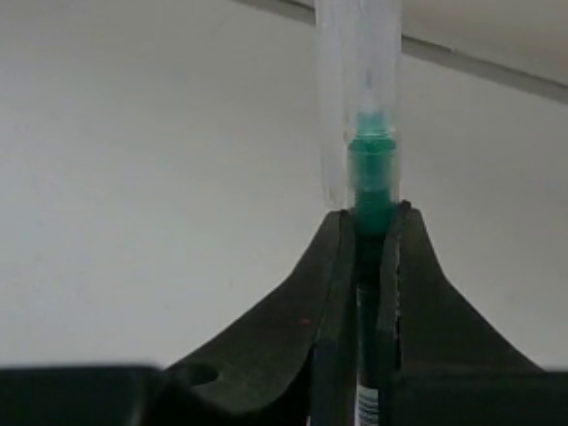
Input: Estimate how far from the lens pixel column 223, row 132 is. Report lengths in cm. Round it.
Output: Close to 53 centimeters.
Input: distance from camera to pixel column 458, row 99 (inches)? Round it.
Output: Roughly 20 inches from the viewpoint.
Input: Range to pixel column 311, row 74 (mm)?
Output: It's 550 millimeters away.
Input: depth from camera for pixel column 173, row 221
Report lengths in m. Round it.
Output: Around 0.50 meters.
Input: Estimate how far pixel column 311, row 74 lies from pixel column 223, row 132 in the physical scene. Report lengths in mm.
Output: About 76 millimeters apart.
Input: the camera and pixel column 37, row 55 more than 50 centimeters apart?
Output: Yes.
